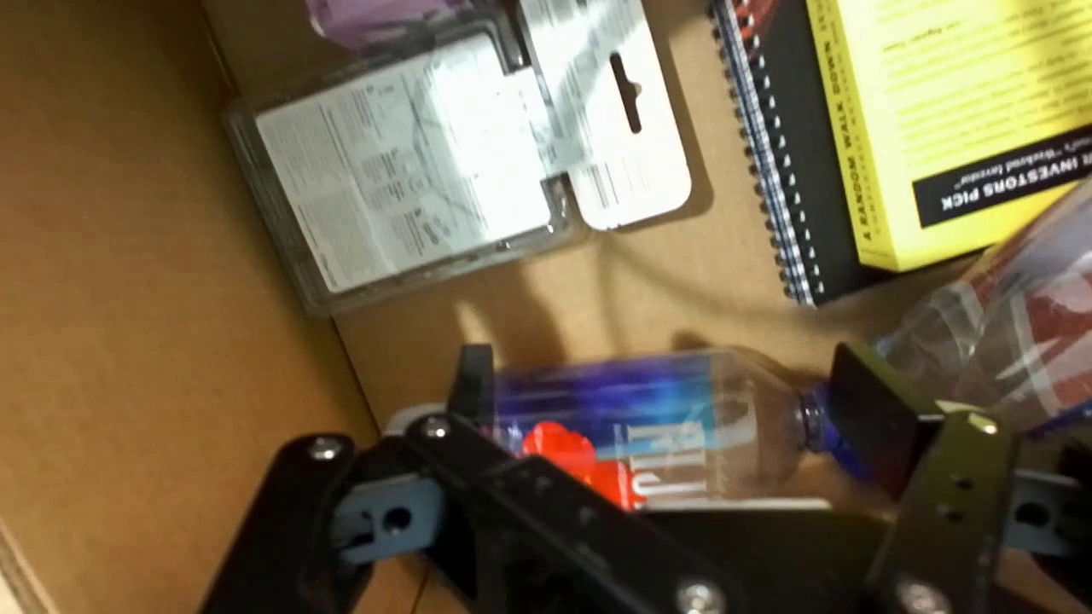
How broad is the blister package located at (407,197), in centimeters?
12.0
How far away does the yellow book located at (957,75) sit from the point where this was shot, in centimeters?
22.7
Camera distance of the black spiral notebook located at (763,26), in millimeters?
250
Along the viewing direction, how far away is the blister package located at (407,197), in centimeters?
26.6
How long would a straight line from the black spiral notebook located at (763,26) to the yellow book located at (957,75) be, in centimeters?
7.2
